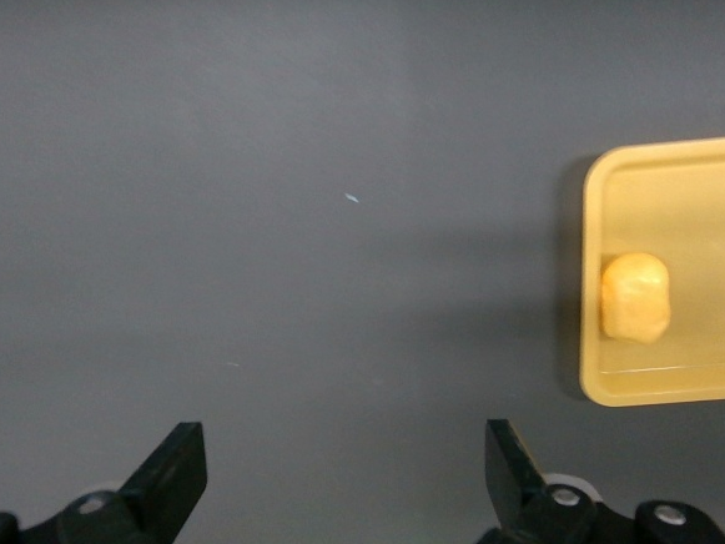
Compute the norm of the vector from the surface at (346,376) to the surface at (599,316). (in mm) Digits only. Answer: 269
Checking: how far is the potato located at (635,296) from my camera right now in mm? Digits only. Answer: 435
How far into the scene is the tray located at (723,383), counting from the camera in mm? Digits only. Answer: 485
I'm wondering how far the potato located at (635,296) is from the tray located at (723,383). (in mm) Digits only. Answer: 162
